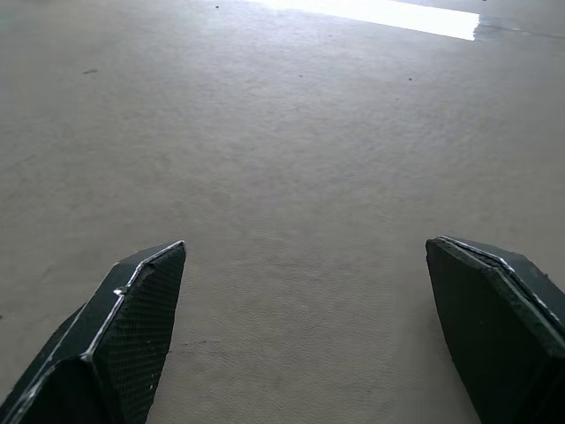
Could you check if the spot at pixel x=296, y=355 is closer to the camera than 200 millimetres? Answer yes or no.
yes
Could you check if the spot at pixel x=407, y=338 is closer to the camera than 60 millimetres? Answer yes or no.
no
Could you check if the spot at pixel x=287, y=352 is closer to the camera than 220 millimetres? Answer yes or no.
yes
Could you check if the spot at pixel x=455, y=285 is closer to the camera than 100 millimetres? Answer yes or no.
yes
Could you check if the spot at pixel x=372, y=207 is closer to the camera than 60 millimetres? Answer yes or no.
no
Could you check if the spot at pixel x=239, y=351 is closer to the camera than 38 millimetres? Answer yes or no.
no
